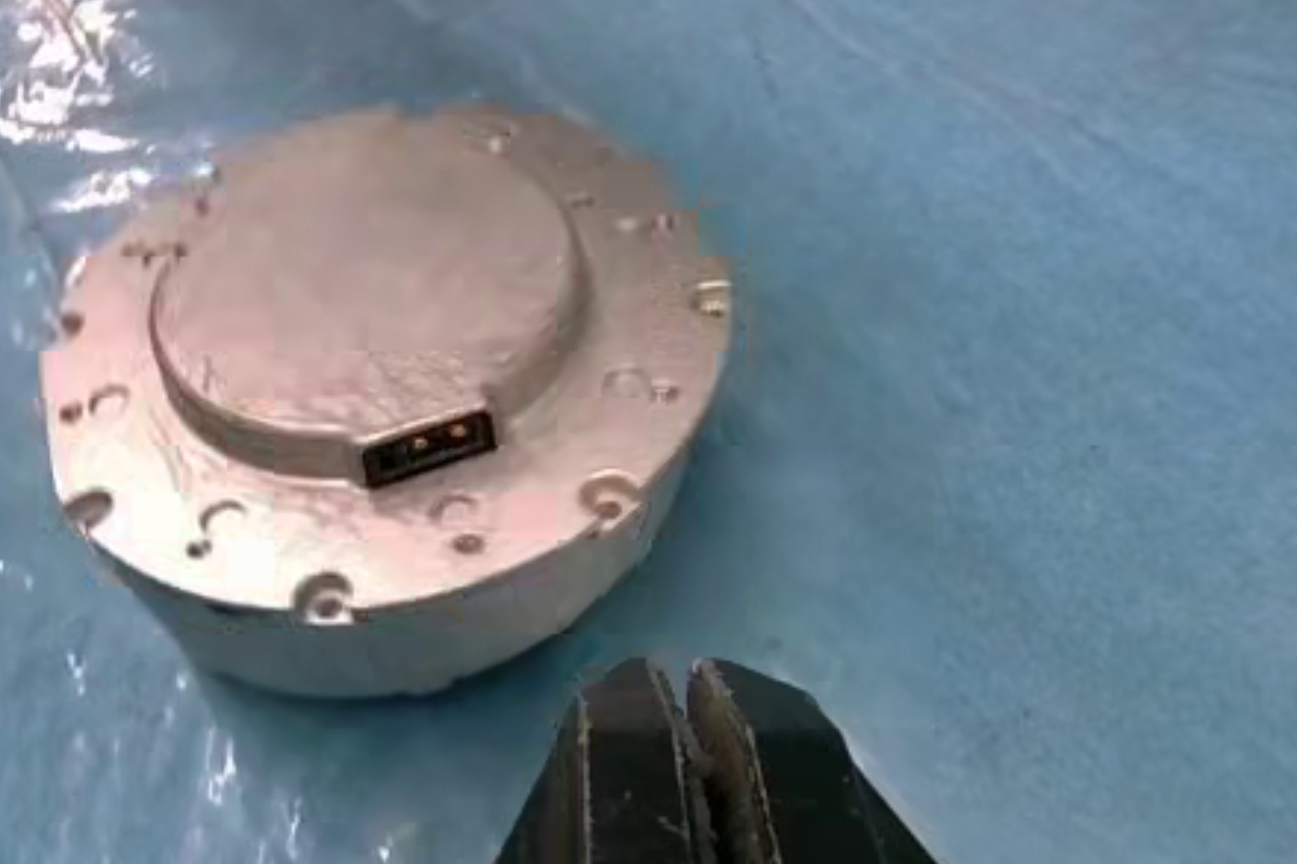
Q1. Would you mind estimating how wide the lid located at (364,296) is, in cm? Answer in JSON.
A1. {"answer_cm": 9.6}

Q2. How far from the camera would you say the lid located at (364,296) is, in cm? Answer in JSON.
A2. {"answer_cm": 16.0}

